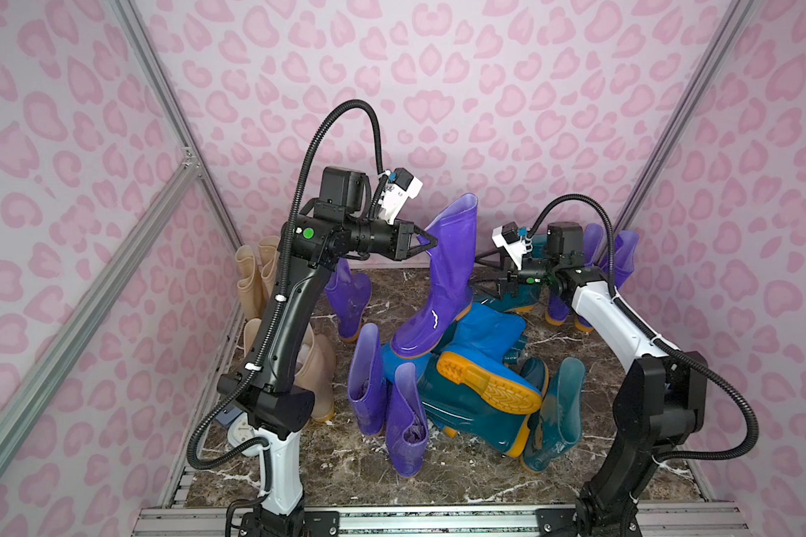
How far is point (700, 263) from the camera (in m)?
0.872
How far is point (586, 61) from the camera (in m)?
0.819
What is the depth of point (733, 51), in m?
0.761
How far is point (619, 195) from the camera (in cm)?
106.8
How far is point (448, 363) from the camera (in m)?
0.831
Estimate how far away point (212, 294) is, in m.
1.080
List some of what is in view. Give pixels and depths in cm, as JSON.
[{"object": "beige rain boot lying", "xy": [252, 326], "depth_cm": 76.7}, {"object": "beige rain boot", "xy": [250, 285], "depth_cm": 83.8}, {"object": "right aluminium frame post", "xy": [687, 117], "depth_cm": 86.6}, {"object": "blue rain boot yellow sole", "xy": [482, 337], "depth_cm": 91.6}, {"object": "left aluminium frame strut", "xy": [108, 283], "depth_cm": 66.3}, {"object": "purple rain boot", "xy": [367, 390], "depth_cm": 66.5}]
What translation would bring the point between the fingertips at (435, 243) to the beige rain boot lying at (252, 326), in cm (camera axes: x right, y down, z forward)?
-37.3, 15.9, 9.1
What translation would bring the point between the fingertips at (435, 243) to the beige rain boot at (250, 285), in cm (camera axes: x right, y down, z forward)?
-40.7, 7.0, 16.3
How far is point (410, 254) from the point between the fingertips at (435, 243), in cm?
6.5
